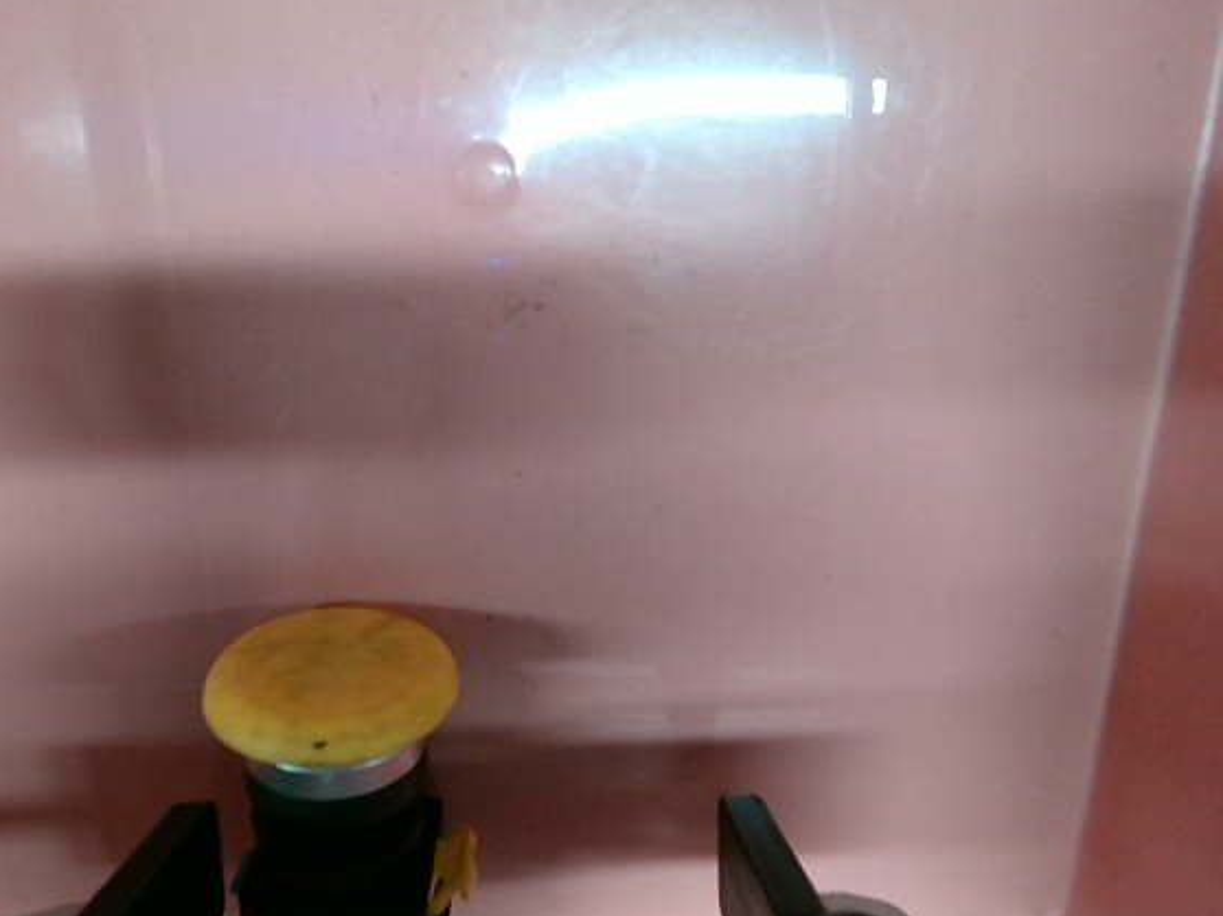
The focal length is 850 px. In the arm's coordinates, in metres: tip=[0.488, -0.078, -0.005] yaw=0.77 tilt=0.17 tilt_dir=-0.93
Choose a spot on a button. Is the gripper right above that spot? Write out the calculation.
Button: pixel (334, 798)
Going straight down, the gripper lands at: (471, 816)
Error right in the image ≈ -0.019 m
Error up in the image ≈ 0.022 m
Image right, in the arm's axes = (cos(yaw), sin(yaw)) = (cos(0.77), sin(0.77)) = (0.718, 0.696)
Image up, in the arm's axes = (-sin(yaw), cos(yaw)) = (-0.696, 0.718)
Move = error right × image right + error up × image up = -0.019 × (0.718, 0.696) + 0.022 × (-0.696, 0.718) = (-0.029, 0.003) m
New position = tip + move = (0.488, -0.078) + (-0.029, 0.003) = (0.459, -0.075) m
Distance to move = √((-0.029)² + 0.003²) = 0.029 m
Lined up (within 0.02 m)? 0.029 ≥ 0.02, so no
